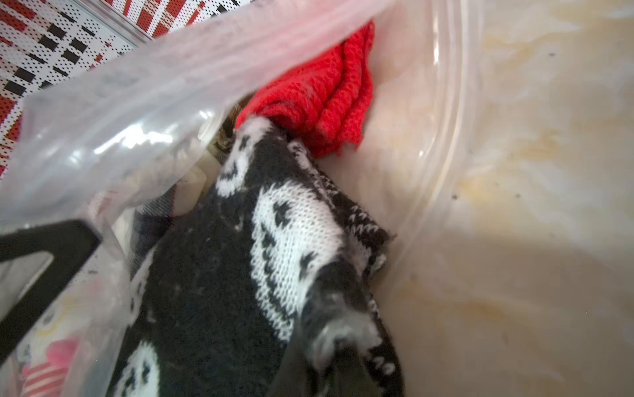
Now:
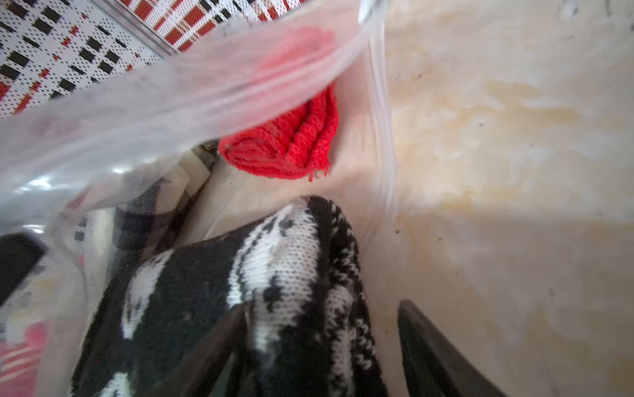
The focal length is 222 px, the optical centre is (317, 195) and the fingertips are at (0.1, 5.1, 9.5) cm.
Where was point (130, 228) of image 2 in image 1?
[148, 231]
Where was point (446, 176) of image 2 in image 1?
[513, 122]
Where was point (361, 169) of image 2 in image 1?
[397, 138]
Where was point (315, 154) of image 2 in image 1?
[347, 124]
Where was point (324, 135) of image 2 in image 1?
[358, 105]
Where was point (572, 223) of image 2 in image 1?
out of view
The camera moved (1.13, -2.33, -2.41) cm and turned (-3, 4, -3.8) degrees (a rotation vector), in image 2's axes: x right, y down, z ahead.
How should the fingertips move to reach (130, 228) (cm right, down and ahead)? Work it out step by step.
Same point in image 1: (148, 231)
Lens distortion: small
With the camera's turn undone = (148, 231) rotated by (3, -4, 3.8) degrees = (121, 209)
Shift in y = 209 - 228 = -19 px
Pixels from centre = 209 - 195 = 14 px
Depth = (focal length * move down - pixels from centre * move ahead) / shift = (222 * (-2.33) - 14 * (-2.41)) / (-19) = (-517.26 - (-33.74)) / (-19) = -483.52 / (-19) = 25.4 cm
Right of the camera ≈ -21.5 cm
Down from the camera ≈ 3.5 cm
Offset = (right, down, depth) - fingertips = (-21.5, 3.5, 25.4) - (0.1, 5.1, 9.5) = (-21.6, -1.6, 15.9) cm
Is that point where the fingertips would close? no
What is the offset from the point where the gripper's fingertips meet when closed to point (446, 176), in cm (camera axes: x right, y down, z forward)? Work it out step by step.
Same point in image 1: (513, 122)
Lens distortion: small
With the camera's turn undone = (513, 122) rotated by (3, -4, 3.8) degrees = (494, 126)
Shift in y = 126 - 176 = -50 px
Pixels from centre = 126 - 195 = -69 px
Depth = (focal length * move down - pixels from centre * move ahead) / shift = (222 * (-2.33) - (-69) * (-2.41)) / (-50) = (-517.26 - 166.29) / (-50) = -683.55 / (-50) = 13.7 cm
Right of the camera = (x - centre x) * depth / focal length = (446 - 317) * 13.7 / 222 = 8.0 cm
Down from the camera = (y - centre y) * depth / focal length = (176 - 195) * 13.7 / 222 = -1.2 cm
Offset = (right, down, depth) - fingertips = (8.0, -1.2, 13.7) - (0.1, 5.1, 9.5) = (7.9, -6.3, 4.2) cm
Is that point where the fingertips would close? no
